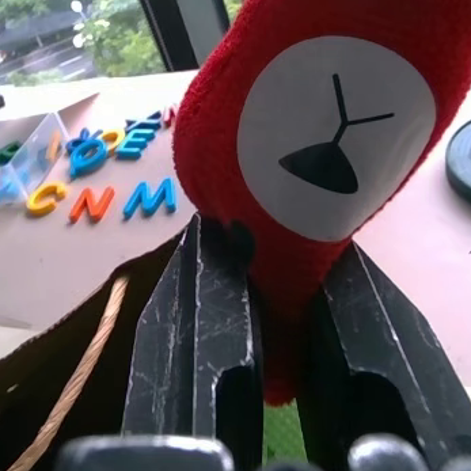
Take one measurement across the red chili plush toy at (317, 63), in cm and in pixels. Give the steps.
Real size ≈ 2.7 cm
Opposite edges: (236, 20), (442, 130)
Apparent size = √((442 − 236)² + (130 − 20)²) = 234 px
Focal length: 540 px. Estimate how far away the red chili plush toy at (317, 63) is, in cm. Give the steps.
Distance = focal length × real size / apparent size = 540 × 2.7 / 234 = 6.2 cm
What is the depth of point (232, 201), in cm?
6.8
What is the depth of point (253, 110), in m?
0.063
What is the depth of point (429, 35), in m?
0.057
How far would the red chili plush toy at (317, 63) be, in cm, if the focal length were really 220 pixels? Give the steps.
Distance = focal length × real size / apparent size = 220 × 2.7 / 234 = 2.5 cm
